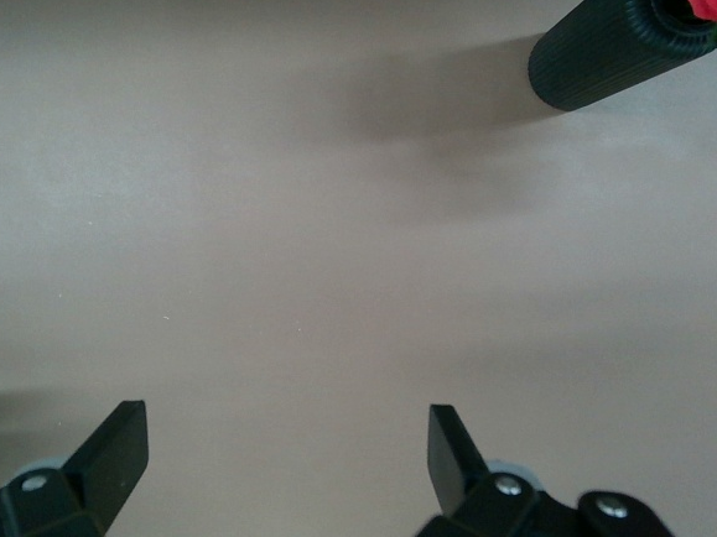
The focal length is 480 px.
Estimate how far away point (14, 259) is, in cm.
56.9
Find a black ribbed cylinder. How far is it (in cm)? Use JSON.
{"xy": [619, 38], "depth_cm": 38.8}
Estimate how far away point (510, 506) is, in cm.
9.8
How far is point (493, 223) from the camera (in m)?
0.56
